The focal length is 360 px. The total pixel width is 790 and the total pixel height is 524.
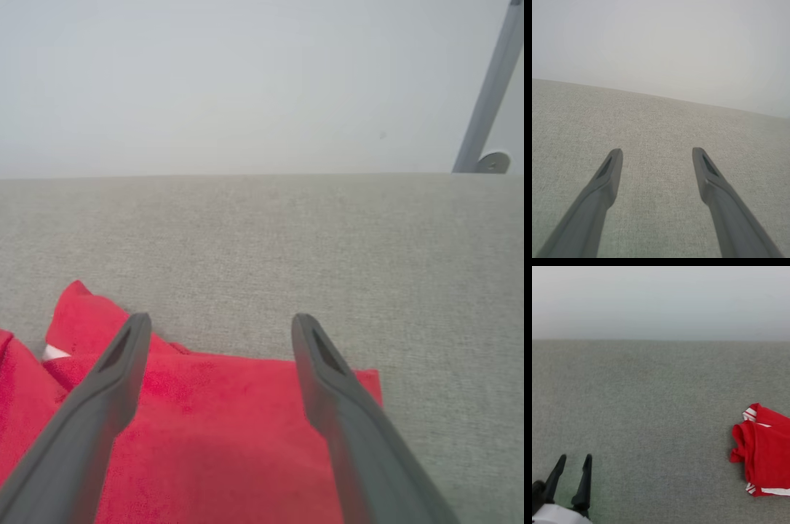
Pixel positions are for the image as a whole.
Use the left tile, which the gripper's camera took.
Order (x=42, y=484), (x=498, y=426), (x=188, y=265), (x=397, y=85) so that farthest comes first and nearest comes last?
(x=397, y=85) > (x=188, y=265) > (x=498, y=426) > (x=42, y=484)

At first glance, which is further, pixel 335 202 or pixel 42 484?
pixel 335 202

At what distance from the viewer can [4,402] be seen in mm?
157

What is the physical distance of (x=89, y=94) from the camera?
1.621ft

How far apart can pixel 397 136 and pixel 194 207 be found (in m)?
0.331

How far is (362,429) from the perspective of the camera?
72mm

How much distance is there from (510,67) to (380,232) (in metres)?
0.382

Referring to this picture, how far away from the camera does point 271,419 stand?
0.157m

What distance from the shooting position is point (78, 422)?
0.066 metres

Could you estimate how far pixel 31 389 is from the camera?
0.158 metres

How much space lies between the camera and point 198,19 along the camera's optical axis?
0.420m

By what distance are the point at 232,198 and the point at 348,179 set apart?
11.4 centimetres

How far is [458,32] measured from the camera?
416 mm

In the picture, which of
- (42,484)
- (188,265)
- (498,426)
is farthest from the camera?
(188,265)

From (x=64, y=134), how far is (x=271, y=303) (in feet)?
1.658

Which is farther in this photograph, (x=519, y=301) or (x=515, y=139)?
(x=515, y=139)

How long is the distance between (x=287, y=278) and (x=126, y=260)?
0.412 ft

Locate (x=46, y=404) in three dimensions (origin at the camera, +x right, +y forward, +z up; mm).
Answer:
(-99, 153, -66)

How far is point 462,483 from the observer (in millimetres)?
172

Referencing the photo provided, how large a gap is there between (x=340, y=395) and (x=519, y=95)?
0.617 m

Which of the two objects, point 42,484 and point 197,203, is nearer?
point 42,484

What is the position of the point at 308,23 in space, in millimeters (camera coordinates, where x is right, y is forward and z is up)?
(53, 418, 277)

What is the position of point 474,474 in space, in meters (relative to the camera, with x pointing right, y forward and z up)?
(0.098, 0.174, -0.099)
